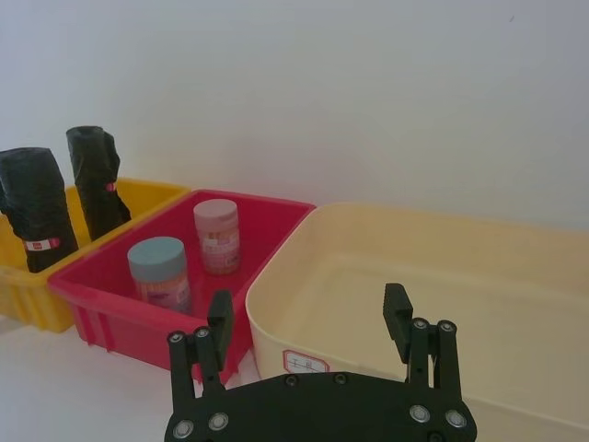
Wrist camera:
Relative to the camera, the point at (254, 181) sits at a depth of twenty-two inches.
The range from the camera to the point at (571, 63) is fourteen inches.
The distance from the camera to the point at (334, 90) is seventeen inches.
